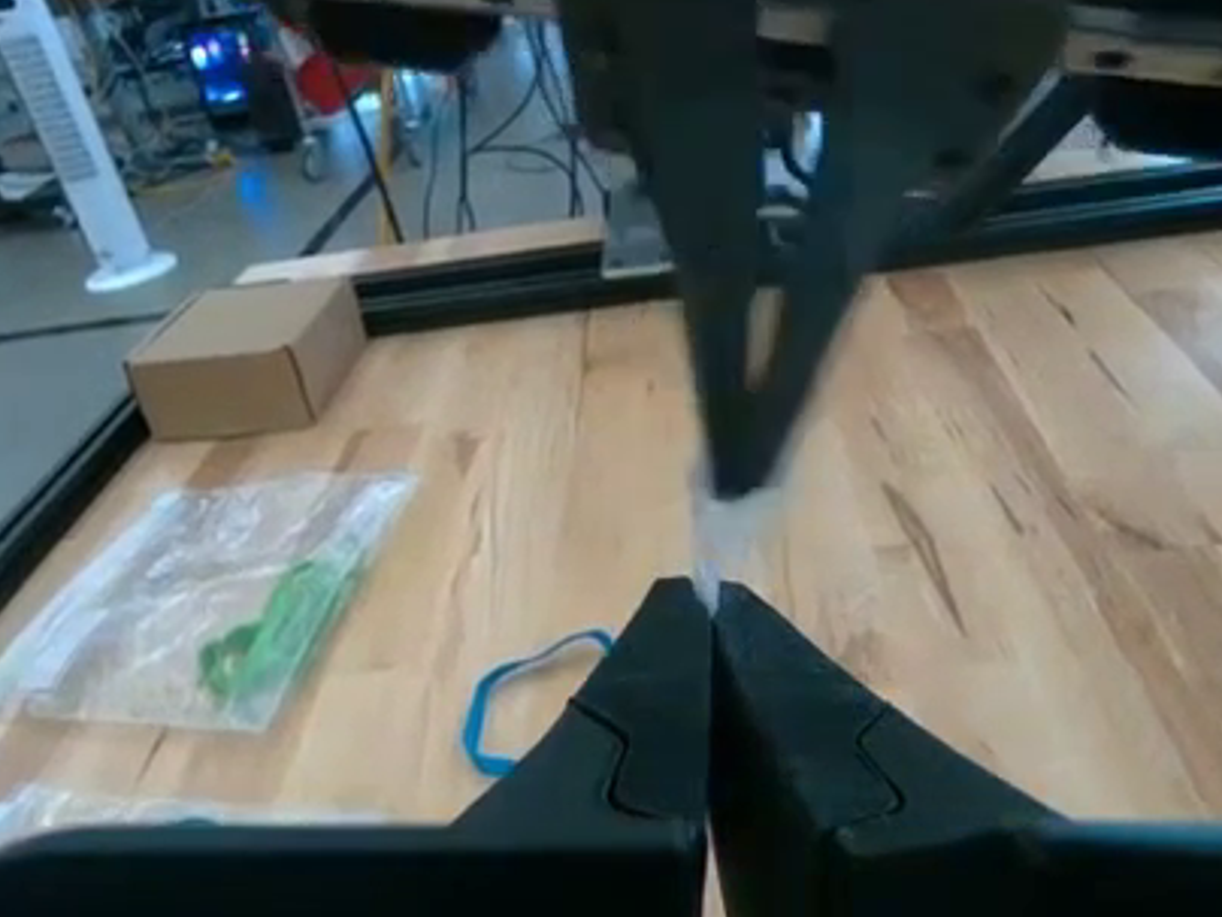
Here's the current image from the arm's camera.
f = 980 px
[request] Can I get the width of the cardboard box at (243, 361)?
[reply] about 13.7 cm
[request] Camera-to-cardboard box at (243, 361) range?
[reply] about 55.3 cm
